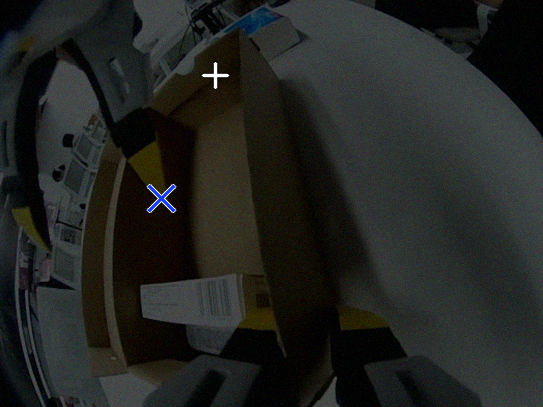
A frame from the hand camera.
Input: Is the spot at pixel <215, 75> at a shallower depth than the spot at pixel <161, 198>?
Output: No.
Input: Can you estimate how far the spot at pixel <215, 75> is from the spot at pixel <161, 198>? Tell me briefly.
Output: It comes to 17.0 centimetres.
